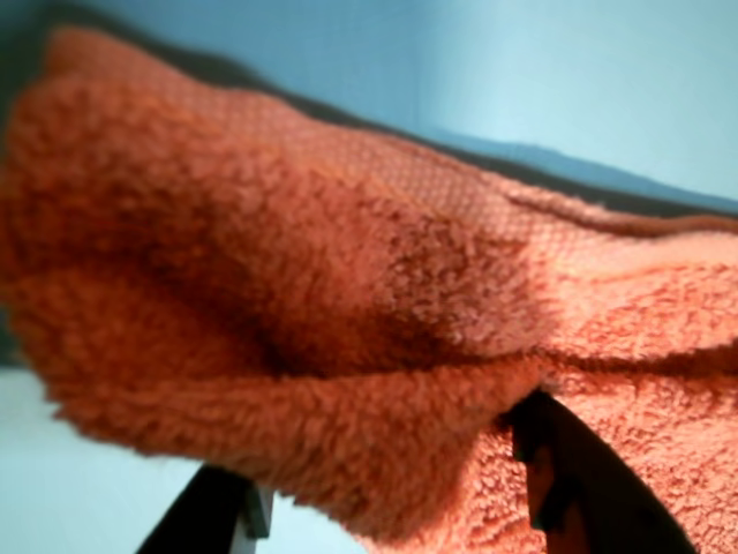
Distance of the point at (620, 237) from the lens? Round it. 7 cm
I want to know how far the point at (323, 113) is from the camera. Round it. 5 cm
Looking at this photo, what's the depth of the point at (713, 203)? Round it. 7 cm
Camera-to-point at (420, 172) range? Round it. 6 cm
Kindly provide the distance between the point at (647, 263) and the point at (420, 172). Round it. 4 cm
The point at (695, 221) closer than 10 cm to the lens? yep
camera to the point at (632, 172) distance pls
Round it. 6 cm
